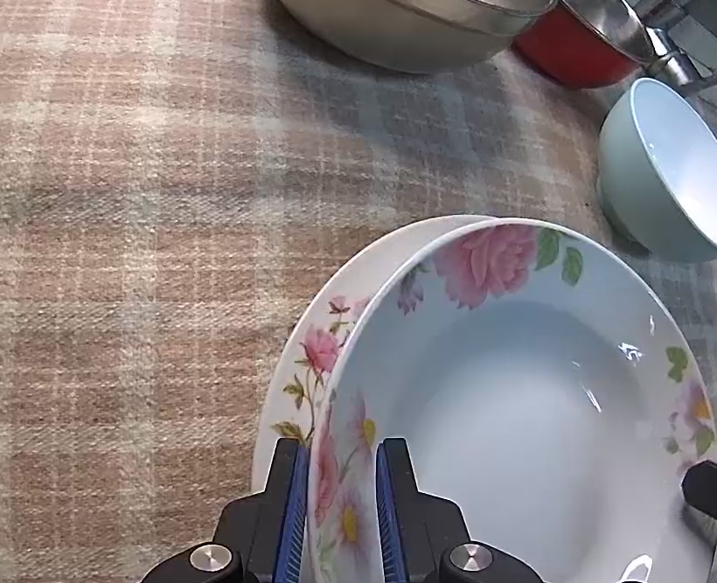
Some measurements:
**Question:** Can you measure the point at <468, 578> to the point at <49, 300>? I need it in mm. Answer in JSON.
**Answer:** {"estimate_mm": 147}

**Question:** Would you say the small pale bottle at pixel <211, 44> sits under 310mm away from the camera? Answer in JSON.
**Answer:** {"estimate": null}

